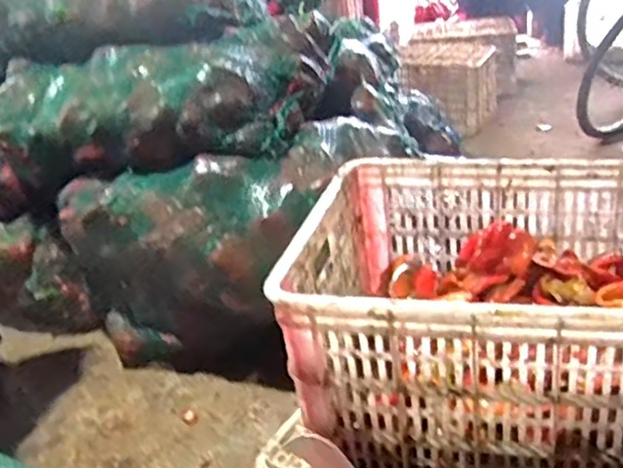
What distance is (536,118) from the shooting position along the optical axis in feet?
8.703

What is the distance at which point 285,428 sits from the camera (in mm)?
912

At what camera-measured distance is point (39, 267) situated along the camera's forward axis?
1.619m

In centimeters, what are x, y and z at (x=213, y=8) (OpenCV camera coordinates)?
(-20.1, -47.4, 146.4)

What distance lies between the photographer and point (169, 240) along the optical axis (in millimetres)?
1333

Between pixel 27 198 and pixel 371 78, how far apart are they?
34.22 inches

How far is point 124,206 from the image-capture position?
1.403 metres

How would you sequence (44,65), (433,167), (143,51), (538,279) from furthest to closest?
1. (44,65)
2. (143,51)
3. (433,167)
4. (538,279)

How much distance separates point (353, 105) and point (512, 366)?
1077 mm

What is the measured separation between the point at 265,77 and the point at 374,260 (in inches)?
21.87

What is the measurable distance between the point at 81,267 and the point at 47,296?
108 mm

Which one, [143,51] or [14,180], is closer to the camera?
[143,51]

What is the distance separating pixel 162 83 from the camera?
1350 millimetres

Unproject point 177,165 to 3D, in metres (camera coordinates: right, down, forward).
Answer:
(-0.261, -0.135, 1.379)

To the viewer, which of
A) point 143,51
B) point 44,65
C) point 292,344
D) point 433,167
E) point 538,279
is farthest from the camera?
point 44,65

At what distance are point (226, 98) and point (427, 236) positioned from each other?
565 mm

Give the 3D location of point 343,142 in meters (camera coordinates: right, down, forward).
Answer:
(0.070, -0.190, 1.391)

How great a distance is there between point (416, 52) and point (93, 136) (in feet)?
4.910

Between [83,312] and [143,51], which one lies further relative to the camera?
[83,312]

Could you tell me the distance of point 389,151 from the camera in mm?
1429

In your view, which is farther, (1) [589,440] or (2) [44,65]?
(2) [44,65]

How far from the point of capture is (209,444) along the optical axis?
127.8 centimetres

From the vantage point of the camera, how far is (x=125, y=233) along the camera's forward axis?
1.390m
